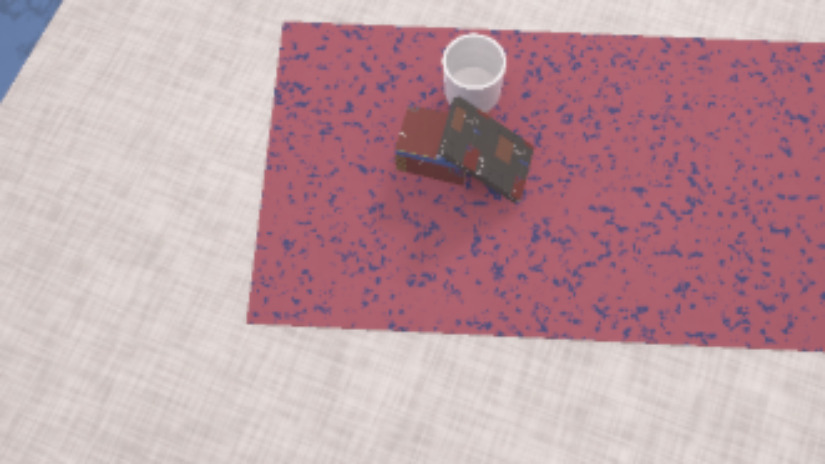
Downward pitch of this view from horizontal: 69 degrees
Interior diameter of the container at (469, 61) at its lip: 5.2 centimeters
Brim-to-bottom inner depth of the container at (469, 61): 5.3 centimeters
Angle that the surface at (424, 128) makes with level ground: 0 degrees
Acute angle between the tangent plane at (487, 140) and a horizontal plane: 42 degrees
